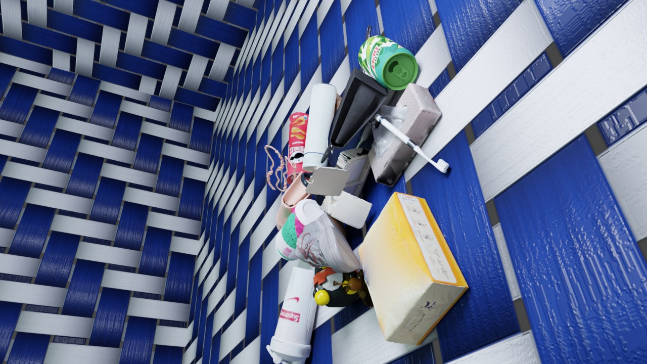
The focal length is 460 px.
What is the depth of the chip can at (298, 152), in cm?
137.7
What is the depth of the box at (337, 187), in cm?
92.9
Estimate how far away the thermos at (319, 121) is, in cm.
119.5
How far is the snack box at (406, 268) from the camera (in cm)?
74.0
